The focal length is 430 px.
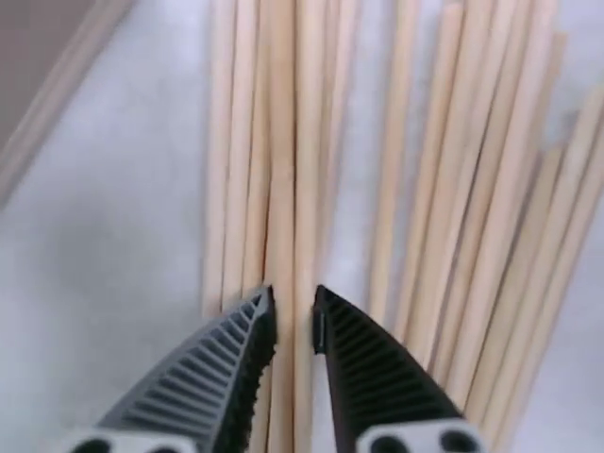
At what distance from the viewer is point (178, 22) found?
0.397ft

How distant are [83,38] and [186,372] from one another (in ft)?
0.317

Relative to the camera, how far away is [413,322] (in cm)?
14.1

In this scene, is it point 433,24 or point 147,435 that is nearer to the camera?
point 147,435

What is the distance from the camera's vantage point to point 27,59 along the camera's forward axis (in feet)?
0.395

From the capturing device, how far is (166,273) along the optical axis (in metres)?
0.144

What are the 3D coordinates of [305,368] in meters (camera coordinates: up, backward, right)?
(-0.044, -0.133, 0.001)

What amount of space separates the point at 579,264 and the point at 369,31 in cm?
9.3

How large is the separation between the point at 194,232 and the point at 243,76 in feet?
0.172

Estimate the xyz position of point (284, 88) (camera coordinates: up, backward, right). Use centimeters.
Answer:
(3.8, -11.5, -0.5)

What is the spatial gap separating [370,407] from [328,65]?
0.085m

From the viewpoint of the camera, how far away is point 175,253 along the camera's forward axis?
142 mm

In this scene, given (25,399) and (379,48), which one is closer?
(379,48)

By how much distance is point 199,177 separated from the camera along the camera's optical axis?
0.134m

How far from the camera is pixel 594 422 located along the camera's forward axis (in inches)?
5.53

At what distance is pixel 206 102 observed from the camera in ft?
0.415

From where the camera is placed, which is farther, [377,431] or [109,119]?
[109,119]

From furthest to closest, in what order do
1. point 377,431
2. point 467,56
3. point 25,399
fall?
point 25,399 > point 467,56 > point 377,431

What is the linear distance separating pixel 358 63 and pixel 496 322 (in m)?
0.092

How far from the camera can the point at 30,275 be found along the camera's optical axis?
0.146 metres

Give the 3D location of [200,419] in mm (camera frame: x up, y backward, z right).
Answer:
(-37, -83, -20)

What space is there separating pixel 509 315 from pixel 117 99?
0.138 m

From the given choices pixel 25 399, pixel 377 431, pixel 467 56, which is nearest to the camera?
pixel 377 431
